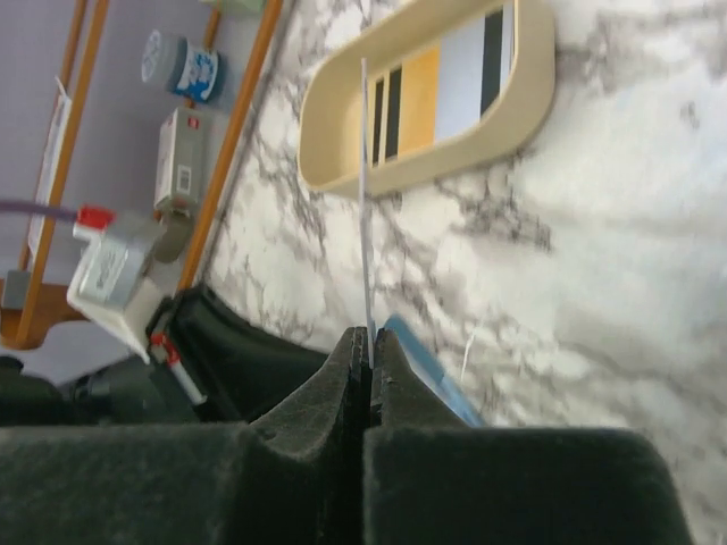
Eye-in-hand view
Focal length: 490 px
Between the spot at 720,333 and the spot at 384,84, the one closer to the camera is the spot at 720,333.
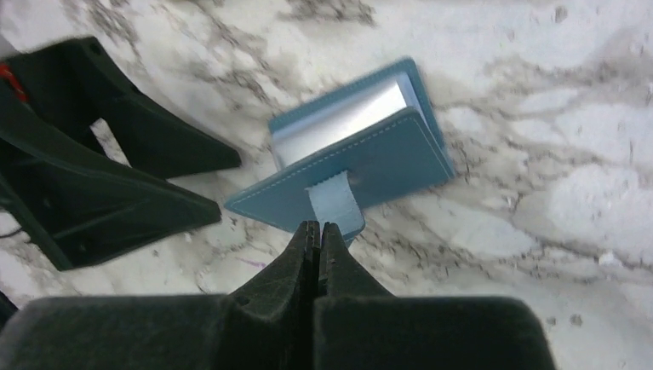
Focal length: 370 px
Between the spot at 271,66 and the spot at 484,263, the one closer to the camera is the spot at 484,263.
